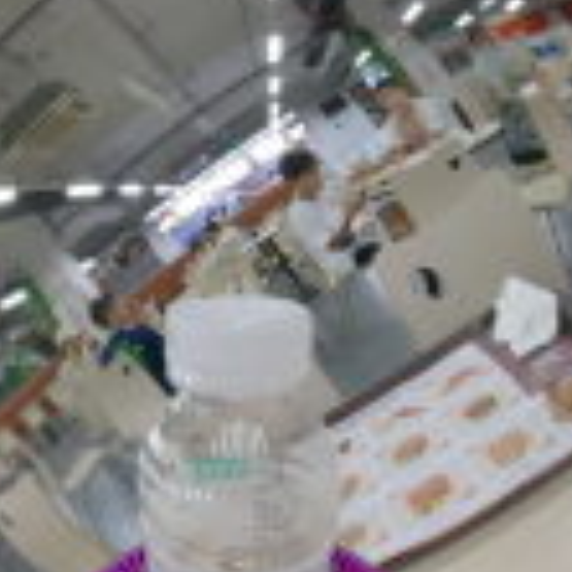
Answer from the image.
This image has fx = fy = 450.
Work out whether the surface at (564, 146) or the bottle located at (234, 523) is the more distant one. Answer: The surface at (564, 146) sits farther back.
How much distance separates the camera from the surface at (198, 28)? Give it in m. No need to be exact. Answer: It's roughly 5.2 meters from the lens.
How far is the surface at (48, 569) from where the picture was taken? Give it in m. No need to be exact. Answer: Roughly 1.0 meters.
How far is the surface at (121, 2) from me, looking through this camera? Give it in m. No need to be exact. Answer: About 3.7 meters.
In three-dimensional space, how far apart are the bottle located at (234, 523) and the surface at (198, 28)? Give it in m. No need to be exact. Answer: About 6.4 meters.
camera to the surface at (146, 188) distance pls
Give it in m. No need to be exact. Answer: Somewhere near 7.9 meters.
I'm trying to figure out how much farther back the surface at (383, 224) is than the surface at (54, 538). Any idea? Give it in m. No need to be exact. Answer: 1.4 meters, approximately.
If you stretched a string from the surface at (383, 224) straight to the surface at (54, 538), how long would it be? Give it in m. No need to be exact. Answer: The distance is about 2.1 meters.
